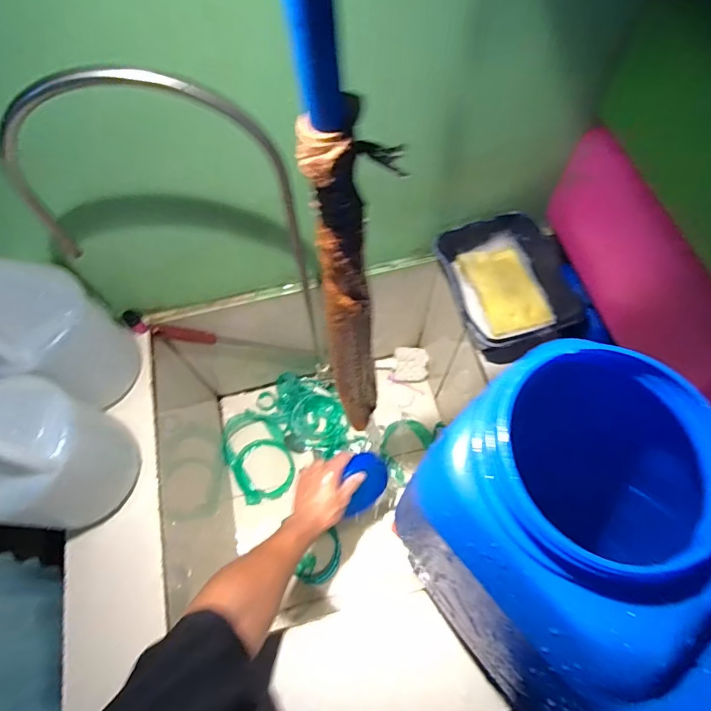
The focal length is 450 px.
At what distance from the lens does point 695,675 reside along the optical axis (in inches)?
8.92

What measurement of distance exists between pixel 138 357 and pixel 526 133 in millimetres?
620

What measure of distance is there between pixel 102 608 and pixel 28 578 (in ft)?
0.333

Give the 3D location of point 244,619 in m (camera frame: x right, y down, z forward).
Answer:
(-0.106, 0.252, 0.431)

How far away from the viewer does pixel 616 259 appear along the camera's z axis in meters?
0.576

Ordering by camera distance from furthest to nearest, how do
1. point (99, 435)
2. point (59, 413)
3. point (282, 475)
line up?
point (282, 475)
point (99, 435)
point (59, 413)

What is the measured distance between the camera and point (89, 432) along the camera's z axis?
1.986 feet

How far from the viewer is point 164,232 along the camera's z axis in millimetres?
632

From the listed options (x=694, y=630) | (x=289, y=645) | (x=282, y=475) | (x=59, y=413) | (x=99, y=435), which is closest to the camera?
(x=694, y=630)

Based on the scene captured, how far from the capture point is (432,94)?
48.8 centimetres

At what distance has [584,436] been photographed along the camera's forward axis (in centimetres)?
35.6

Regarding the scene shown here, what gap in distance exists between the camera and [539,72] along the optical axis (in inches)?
18.91

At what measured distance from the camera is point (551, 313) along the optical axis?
2.219ft

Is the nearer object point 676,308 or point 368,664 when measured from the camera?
point 676,308

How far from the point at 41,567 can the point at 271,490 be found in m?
0.462

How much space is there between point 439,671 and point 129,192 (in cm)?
69.3

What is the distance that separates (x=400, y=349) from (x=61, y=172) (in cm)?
72.0

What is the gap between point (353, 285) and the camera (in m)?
0.338

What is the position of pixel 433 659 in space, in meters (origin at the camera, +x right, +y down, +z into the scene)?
(0.098, 0.379, 0.563)

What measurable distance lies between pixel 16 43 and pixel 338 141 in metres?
0.534

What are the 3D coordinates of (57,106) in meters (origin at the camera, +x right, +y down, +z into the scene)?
(-0.257, -0.215, 0.390)

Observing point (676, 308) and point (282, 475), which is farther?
point (282, 475)

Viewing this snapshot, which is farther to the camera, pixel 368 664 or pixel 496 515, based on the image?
pixel 368 664
